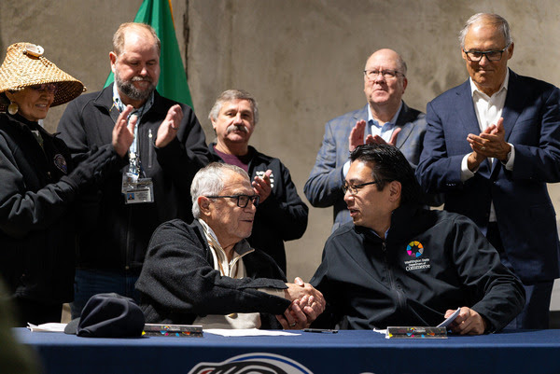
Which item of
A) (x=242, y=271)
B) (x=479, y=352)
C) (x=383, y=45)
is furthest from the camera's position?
(x=383, y=45)

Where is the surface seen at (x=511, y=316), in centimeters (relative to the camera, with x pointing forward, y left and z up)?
(257, -83, -46)

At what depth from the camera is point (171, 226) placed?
281 cm

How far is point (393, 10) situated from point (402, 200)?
3616 millimetres

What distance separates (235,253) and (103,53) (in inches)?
137

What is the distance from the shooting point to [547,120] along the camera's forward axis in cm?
330

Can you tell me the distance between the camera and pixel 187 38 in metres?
6.20

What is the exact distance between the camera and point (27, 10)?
5.72 m

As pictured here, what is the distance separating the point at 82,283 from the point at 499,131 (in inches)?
77.2

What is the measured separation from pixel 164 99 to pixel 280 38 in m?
2.91

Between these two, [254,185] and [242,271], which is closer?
[242,271]

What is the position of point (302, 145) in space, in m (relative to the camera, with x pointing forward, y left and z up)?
(6.35, -0.20, 0.36)

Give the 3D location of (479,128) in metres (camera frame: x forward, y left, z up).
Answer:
(3.36, -0.93, 0.27)

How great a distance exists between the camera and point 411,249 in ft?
9.42

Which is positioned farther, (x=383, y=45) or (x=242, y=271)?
(x=383, y=45)

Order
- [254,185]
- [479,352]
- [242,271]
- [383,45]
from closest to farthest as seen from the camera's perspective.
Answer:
[479,352]
[242,271]
[254,185]
[383,45]

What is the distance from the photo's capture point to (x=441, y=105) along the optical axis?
347 centimetres

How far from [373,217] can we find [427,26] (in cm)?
371

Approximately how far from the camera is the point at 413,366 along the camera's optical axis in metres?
1.81

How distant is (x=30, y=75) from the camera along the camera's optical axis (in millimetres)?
3055

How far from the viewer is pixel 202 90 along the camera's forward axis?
6207mm

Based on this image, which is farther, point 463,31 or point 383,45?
point 383,45

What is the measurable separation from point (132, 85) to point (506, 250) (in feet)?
6.26
